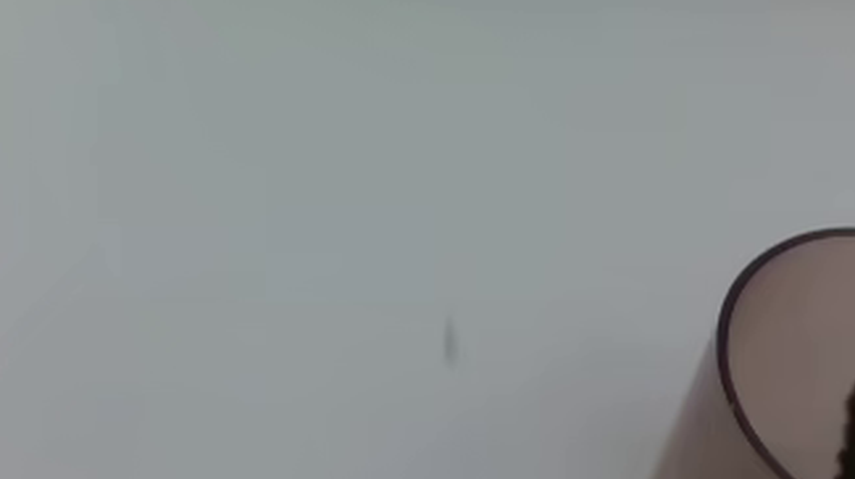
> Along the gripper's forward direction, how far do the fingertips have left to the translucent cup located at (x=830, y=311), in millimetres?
The translucent cup located at (x=830, y=311) is 186 mm ahead.
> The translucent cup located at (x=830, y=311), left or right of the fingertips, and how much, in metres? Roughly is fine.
Close to 0.11 m right.
